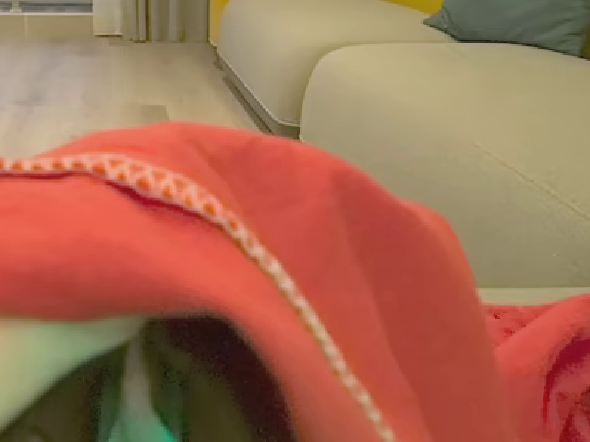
i need the depth for point (546, 192)
Give it in meters. 0.9
Say the depth of point (355, 52). Give it in meters. 1.7
Does the gap between the lens and point (459, 169) exceed 0.6 m? Return a boolean. true
